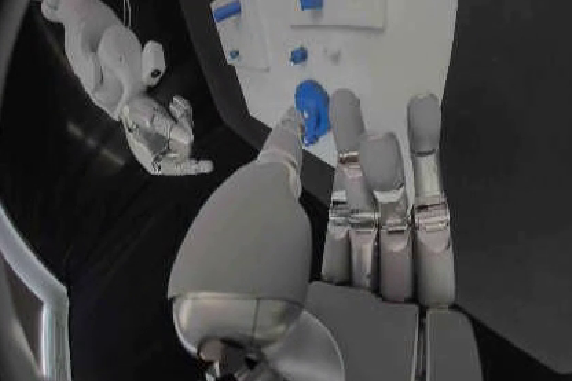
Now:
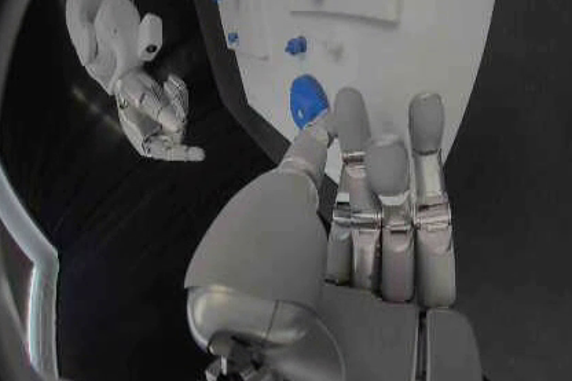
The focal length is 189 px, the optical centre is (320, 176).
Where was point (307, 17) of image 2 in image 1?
[306, 30]
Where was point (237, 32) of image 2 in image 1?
[238, 48]
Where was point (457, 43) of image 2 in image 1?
[433, 38]
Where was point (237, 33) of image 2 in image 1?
[238, 50]
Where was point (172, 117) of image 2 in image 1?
[183, 133]
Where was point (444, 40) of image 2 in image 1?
[423, 37]
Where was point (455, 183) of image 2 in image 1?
[445, 154]
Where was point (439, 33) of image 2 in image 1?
[418, 33]
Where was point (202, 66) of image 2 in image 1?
[198, 85]
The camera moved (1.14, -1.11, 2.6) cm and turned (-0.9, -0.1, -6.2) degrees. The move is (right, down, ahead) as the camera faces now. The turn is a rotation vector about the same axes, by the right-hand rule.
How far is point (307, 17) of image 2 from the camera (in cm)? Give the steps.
In image 1: (306, 30)
Lens distortion: too large to triangulate
Depth by eye ~ 15.5 cm
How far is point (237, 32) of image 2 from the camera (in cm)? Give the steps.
In image 1: (238, 48)
Lens distortion: too large to triangulate
Depth by eye ~ 24.9 cm
